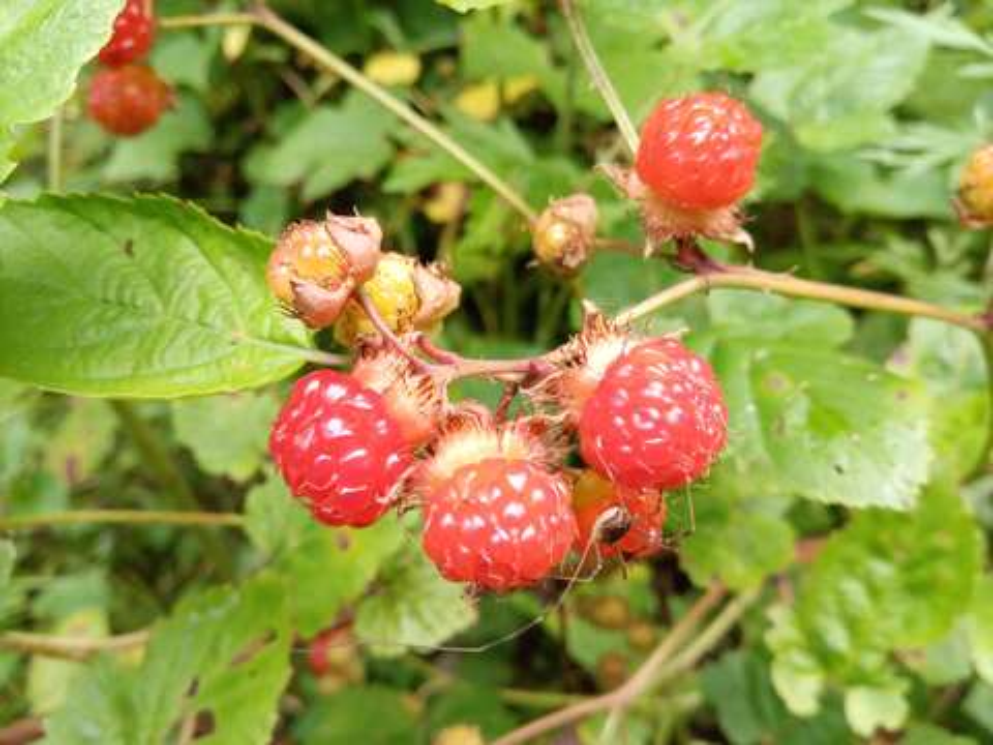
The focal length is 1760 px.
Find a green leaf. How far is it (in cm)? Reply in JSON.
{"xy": [876, 603], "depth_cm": 22.7}
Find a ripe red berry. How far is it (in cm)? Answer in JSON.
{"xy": [493, 505], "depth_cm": 15.6}
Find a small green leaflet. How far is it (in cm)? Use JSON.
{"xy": [814, 406], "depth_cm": 20.5}
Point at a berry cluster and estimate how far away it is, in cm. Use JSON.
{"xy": [565, 388], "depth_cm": 16.8}
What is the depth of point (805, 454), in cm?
20.2
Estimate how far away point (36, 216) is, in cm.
18.6
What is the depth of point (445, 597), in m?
0.23
